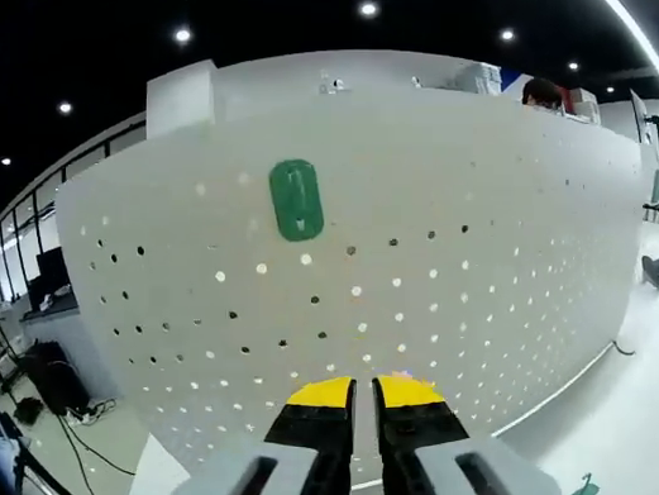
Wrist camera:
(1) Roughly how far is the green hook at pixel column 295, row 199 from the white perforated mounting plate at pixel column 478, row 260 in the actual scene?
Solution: approx 5.2 inches
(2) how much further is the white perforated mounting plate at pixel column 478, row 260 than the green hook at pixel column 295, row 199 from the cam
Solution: That's about 0.9 inches.
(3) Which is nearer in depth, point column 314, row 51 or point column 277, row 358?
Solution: Point column 277, row 358 is nearer the lens.
